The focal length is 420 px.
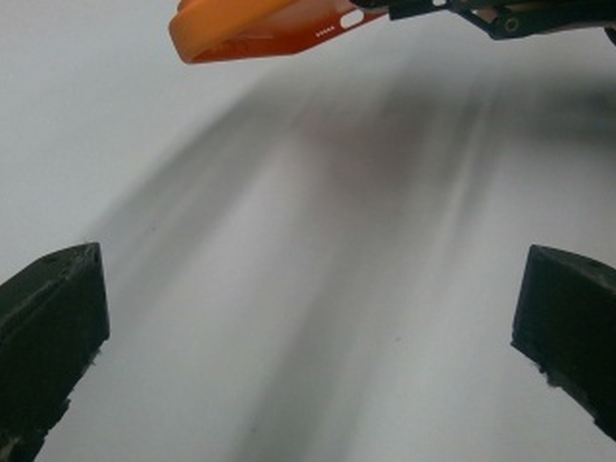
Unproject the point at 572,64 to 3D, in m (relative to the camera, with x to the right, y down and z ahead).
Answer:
(0.200, -0.127, 0.333)

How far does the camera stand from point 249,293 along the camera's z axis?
19.0cm

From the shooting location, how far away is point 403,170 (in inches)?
9.74

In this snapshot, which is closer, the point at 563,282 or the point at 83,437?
the point at 563,282

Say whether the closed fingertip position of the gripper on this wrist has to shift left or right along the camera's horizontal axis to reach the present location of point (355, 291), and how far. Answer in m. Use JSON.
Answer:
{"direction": "right", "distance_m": 0.022}

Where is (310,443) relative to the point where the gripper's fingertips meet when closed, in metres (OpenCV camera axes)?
(0.001, 0.073, 0.045)

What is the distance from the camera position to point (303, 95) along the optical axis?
276mm

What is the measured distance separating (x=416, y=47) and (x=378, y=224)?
0.573 feet

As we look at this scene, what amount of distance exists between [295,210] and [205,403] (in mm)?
104

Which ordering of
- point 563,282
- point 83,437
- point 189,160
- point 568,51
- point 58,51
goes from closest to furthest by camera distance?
point 563,282, point 83,437, point 189,160, point 58,51, point 568,51

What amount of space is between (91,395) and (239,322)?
0.065 meters

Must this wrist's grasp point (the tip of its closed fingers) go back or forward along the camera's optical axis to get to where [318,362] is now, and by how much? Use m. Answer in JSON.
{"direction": "forward", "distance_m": 0.063}

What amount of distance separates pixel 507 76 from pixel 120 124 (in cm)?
27.0

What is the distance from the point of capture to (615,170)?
0.882 feet

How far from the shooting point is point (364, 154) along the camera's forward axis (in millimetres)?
251

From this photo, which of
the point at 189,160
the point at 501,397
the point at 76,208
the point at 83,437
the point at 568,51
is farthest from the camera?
the point at 568,51

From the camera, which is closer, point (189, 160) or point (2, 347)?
point (2, 347)

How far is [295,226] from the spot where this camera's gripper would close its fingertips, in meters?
0.102

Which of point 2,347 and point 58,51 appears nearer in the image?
point 2,347

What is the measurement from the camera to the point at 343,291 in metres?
0.197

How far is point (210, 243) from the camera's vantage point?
0.203m

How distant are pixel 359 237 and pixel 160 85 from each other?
164mm

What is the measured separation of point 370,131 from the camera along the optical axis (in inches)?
10.38

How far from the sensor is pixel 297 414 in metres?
0.164

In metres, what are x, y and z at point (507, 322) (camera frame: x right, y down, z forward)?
(0.091, 0.042, 0.200)

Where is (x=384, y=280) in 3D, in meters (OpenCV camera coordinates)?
(0.036, 0.023, 0.204)

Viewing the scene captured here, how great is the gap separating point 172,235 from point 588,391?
173mm
